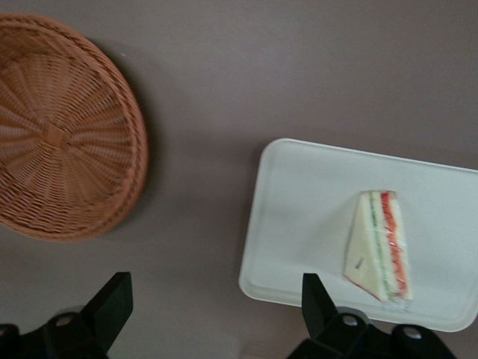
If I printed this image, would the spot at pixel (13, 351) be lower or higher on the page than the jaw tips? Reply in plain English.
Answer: The spot at pixel (13, 351) is lower in the image.
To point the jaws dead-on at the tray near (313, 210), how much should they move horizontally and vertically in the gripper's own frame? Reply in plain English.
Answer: To center the tray near (313, 210) on the tool axis, the gripper moves 121 millimetres right and 32 millimetres down.
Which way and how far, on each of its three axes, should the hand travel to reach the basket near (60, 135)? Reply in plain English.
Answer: 246 millimetres left, 78 millimetres up and 268 millimetres forward from the fingertips.
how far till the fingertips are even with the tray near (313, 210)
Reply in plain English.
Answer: Around 263 millimetres forward.
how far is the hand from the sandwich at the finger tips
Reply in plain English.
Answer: The fingertips are 279 millimetres from the sandwich.
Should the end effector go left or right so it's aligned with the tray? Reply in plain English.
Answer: That's right.
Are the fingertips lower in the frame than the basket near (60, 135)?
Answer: Yes.
